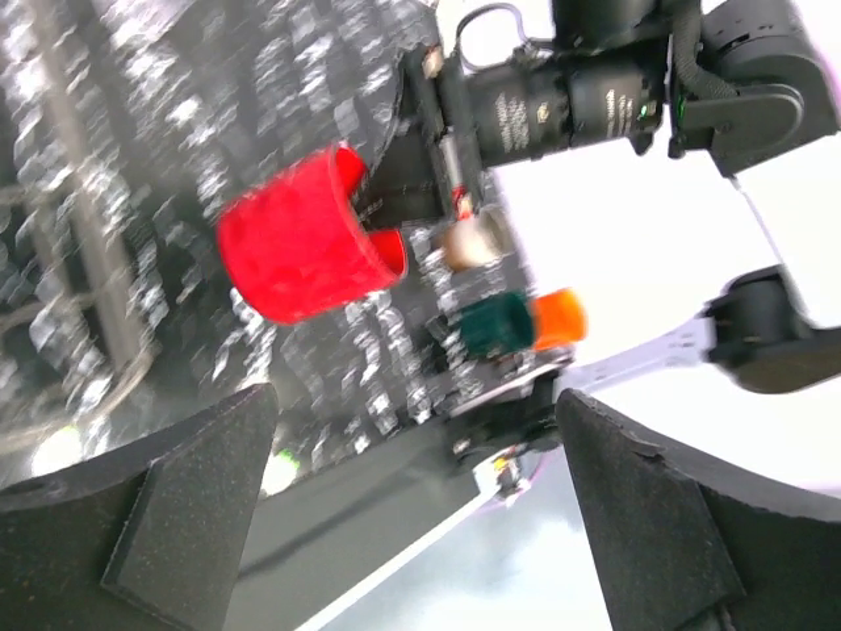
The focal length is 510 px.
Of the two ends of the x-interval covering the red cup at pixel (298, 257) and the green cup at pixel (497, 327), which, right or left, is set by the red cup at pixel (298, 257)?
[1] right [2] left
[2] left
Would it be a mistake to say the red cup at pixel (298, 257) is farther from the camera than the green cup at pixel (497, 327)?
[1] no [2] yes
[2] yes
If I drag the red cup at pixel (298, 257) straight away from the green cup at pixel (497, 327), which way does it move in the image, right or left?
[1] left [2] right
[1] left
